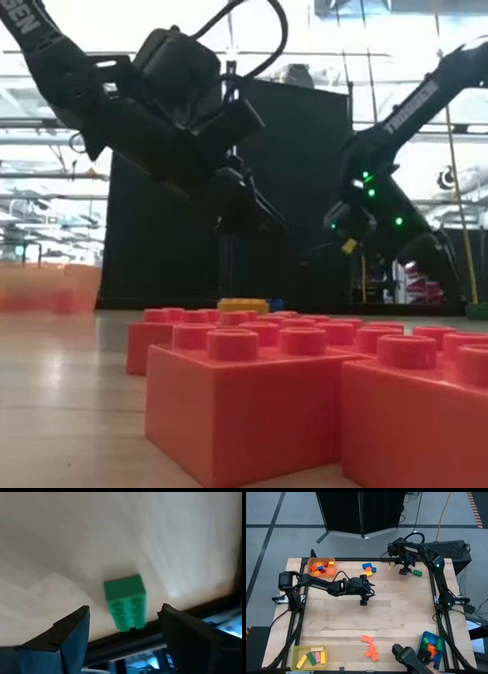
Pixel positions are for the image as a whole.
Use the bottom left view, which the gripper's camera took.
TCP approach distance the green block at [124, 602] (centimetres): 2
